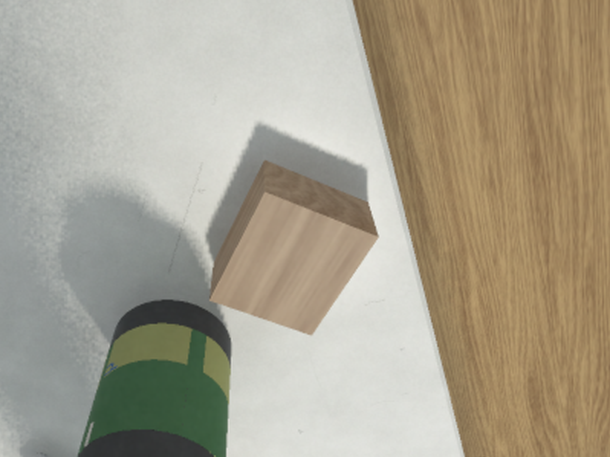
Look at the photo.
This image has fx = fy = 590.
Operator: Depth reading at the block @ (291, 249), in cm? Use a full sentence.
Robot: The z-distance from the camera to the block @ (291, 249) is 19.8 cm.
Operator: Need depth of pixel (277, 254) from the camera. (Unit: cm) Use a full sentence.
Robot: In this image, the depth of pixel (277, 254) is roughly 19.9 cm.
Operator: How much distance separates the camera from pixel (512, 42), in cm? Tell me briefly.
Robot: Looking through the camera, pixel (512, 42) is about 112.4 cm away.
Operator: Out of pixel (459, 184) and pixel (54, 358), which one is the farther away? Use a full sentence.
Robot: Comparing pixel (54, 358) and pixel (459, 184), the more distant object is pixel (459, 184).
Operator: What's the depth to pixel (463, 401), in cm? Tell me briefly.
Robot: The image puts pixel (463, 401) at a depth of 163.2 cm.
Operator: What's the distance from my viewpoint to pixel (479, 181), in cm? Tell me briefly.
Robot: By my estimate, pixel (479, 181) is 126.9 cm from the camera.
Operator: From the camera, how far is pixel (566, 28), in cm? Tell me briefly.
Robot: The distance from the camera to pixel (566, 28) is 111.9 cm.
